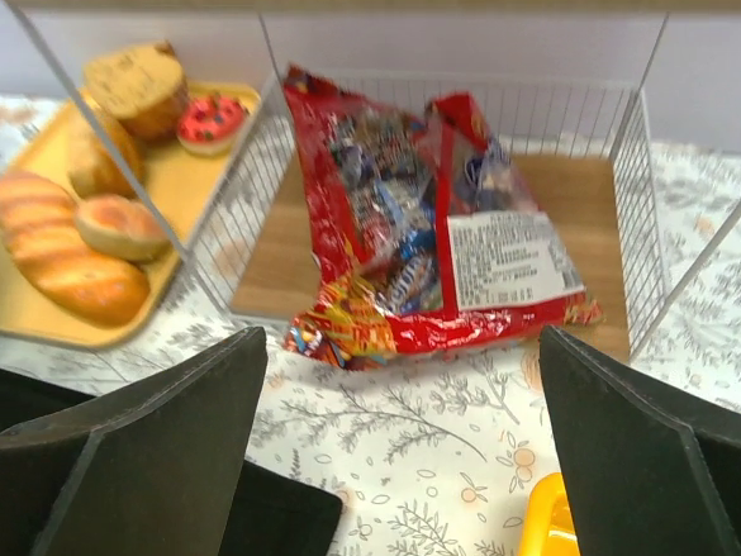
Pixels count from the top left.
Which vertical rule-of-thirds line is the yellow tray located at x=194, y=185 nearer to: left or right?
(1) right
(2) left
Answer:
(2)
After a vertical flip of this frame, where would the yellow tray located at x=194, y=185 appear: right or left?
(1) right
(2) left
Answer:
(2)
